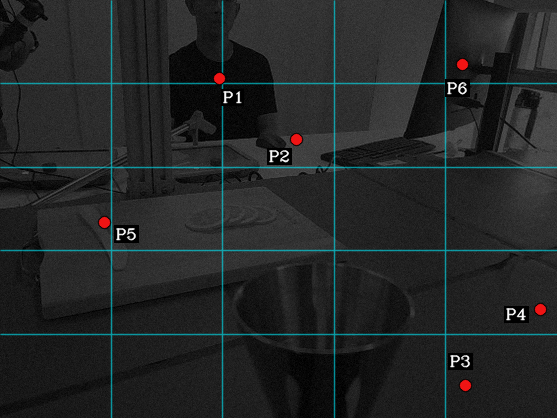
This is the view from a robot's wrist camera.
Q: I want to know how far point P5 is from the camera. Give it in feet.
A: About 1.9 feet
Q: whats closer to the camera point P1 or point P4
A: Point P4
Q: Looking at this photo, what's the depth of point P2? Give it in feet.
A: About 5.2 feet
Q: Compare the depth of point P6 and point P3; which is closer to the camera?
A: Point P3
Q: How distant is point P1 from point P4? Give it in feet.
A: About 5.0 feet
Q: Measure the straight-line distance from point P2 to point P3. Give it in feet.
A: About 4.2 feet
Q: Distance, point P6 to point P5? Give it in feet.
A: About 3.0 feet
